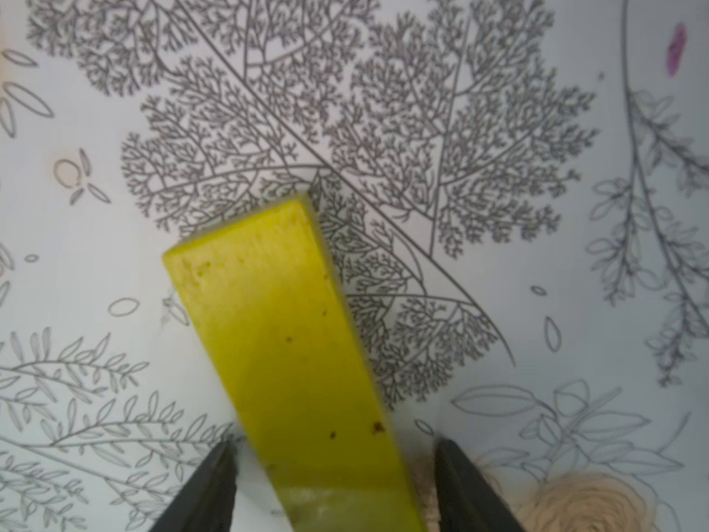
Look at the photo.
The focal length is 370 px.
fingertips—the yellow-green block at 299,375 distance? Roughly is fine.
4cm
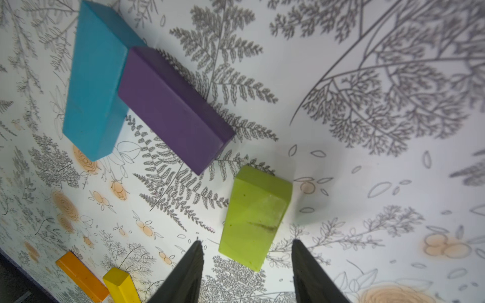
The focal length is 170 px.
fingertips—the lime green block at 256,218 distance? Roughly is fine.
2cm
